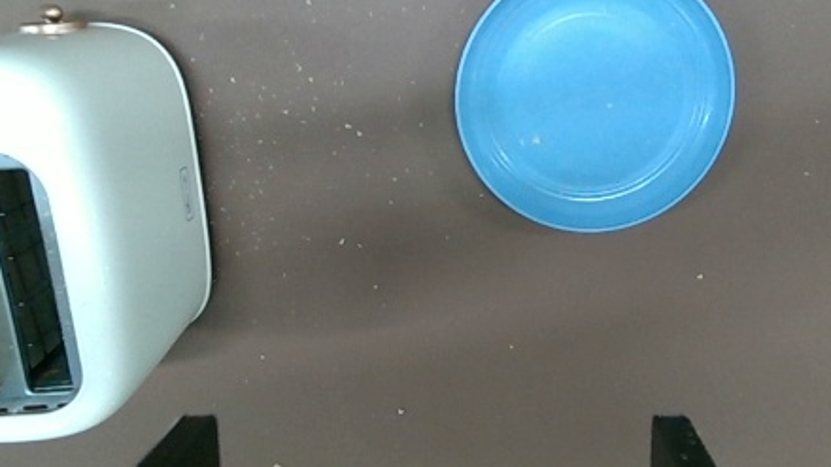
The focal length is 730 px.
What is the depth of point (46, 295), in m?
0.42
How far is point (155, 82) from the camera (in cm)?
47.2
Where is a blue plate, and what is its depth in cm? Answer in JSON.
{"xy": [597, 69], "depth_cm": 52.9}
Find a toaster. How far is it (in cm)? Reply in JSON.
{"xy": [51, 125], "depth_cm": 36.9}
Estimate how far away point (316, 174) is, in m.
0.55
